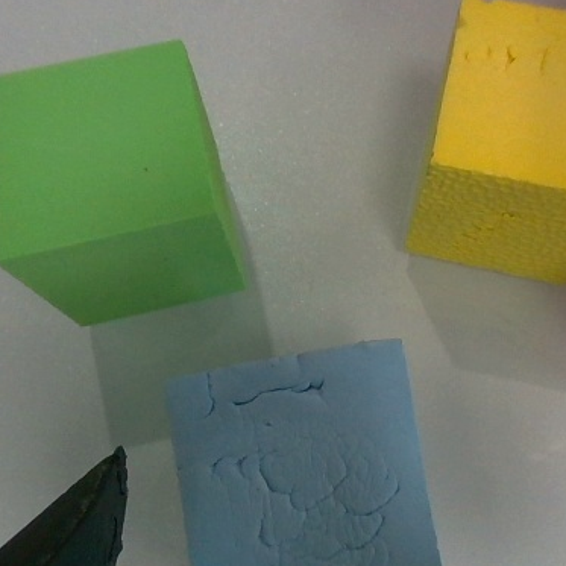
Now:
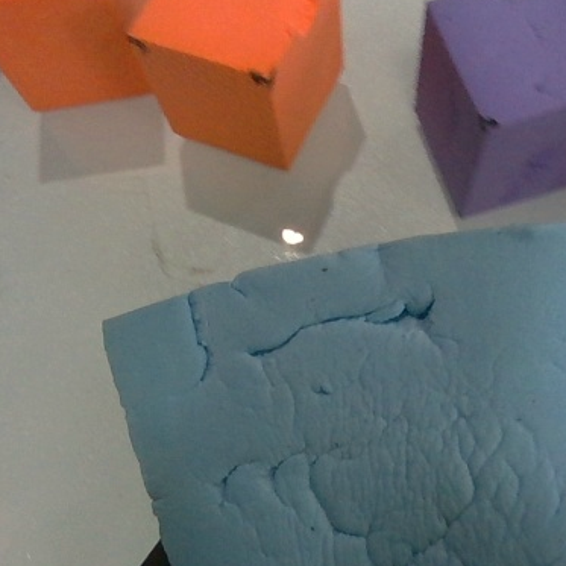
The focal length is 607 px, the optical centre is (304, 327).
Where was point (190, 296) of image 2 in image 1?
moved
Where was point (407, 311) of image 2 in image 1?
moved
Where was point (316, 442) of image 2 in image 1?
moved
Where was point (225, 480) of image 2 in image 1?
moved
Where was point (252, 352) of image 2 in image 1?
moved
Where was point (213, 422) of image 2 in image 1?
moved
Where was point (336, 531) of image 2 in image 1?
moved
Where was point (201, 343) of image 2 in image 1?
moved
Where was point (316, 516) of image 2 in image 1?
moved
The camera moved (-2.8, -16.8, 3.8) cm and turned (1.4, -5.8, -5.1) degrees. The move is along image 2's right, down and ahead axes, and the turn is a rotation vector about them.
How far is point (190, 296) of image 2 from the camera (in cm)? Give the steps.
Same point in image 1: it moved, so can't triangulate
Estimated depth: about 7.2 cm
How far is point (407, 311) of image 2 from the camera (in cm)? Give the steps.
Same point in image 1: it moved, so can't triangulate
Estimated depth: about 6.9 cm
